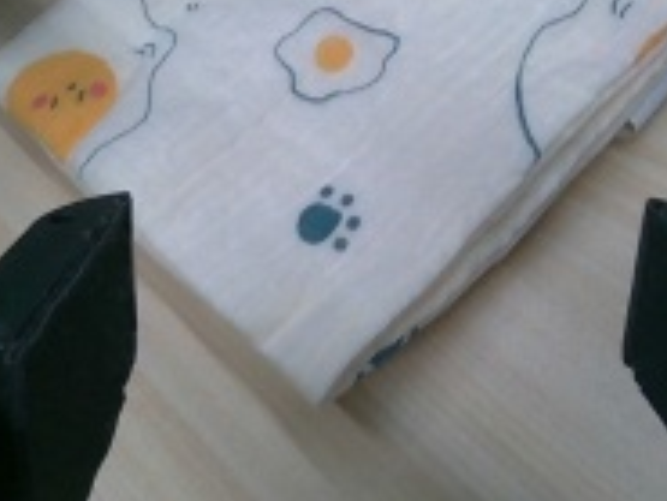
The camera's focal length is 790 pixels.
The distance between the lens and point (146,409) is 17.3 centimetres.
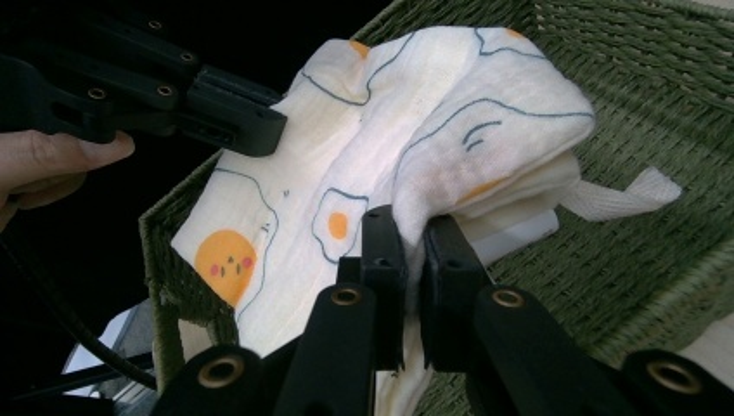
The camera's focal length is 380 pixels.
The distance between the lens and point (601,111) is 29.6 centimetres.
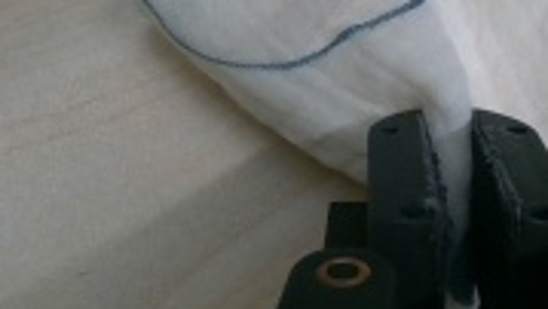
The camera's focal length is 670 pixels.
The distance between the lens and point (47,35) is 12.3 centimetres.
